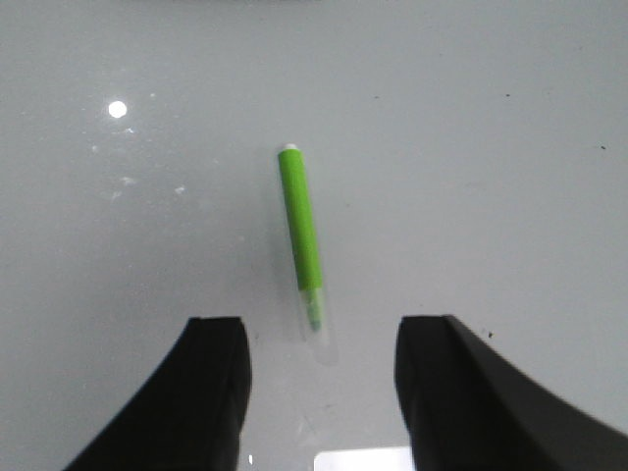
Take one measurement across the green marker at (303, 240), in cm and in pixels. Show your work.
Physical span ≈ 13.0 cm
Endpoints: (288, 144), (318, 333)
Apparent span = √((318 − 288)² + (333 − 144)²) = 191 px
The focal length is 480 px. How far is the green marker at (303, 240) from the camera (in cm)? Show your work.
Depth = focal length × physical span ÷ apparent span = 480 × 13.0 ÷ 191 = 32.7 cm
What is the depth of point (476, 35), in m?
0.373
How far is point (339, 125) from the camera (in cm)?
34.6
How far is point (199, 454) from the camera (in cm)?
7.2
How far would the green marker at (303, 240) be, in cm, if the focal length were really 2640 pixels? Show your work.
Depth = focal length × physical span ÷ apparent span = 2640 × 13.0 ÷ 191 = 179.7 cm
